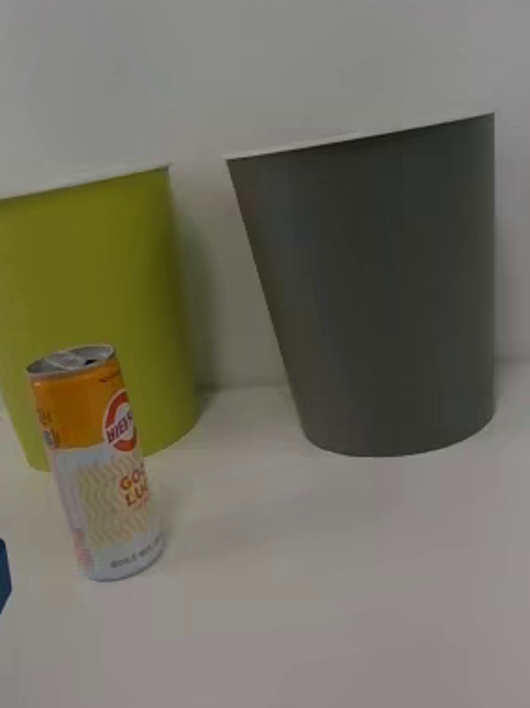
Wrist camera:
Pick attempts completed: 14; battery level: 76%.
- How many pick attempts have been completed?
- A total of 14 pick attempts have been completed.
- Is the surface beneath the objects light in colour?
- Yes, the surface beneath the objects is light in colour.
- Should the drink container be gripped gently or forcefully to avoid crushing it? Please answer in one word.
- Gently
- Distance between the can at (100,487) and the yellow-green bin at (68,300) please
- 18.5cm
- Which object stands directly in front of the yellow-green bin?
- A drink can stands directly in front of the yellow-green bin.
